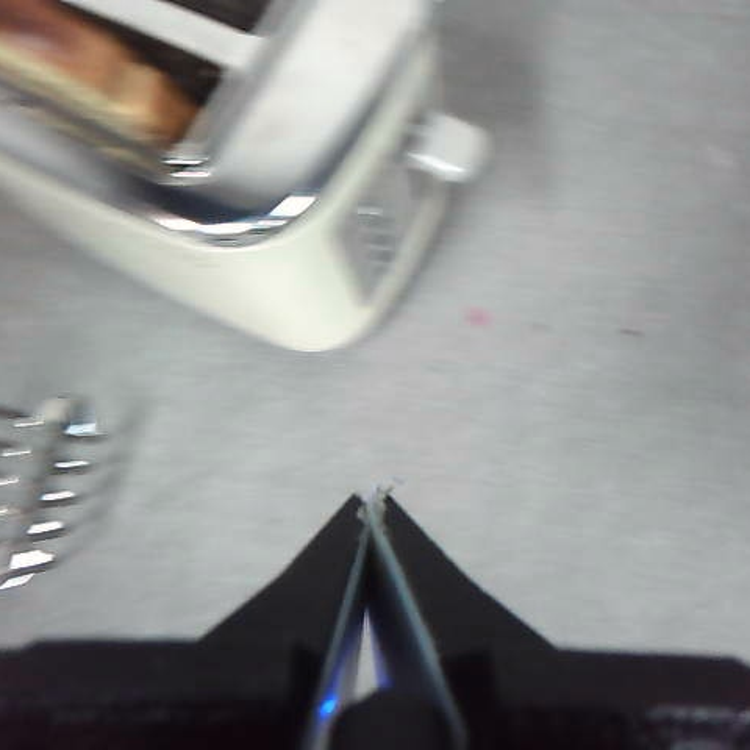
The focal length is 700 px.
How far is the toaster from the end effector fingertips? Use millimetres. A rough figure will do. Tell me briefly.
approx 167 mm
